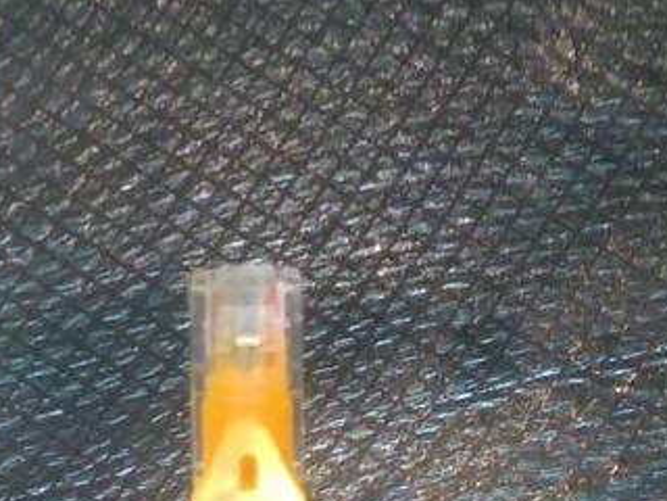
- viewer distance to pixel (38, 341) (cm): 37.5
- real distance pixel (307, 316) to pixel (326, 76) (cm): 7.4
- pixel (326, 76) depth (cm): 39.1
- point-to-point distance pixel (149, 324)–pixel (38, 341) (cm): 3.3
